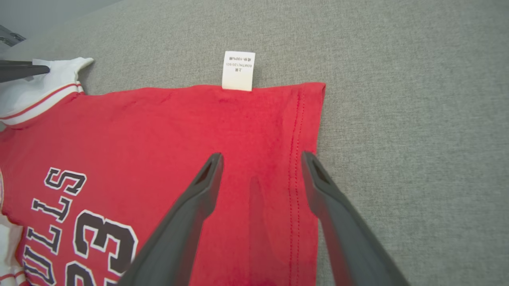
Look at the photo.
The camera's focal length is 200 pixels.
Could you tell me whether the label would fit into a gap 4.6 cm wide?
Answer:
yes
Find the depth of the label. Give it in centimetres. Number only.
Answer:
16.4
Work out how far the red cloth is from the camera's viewpoint. Give it in centimetres. Number only.
Answer:
18.6
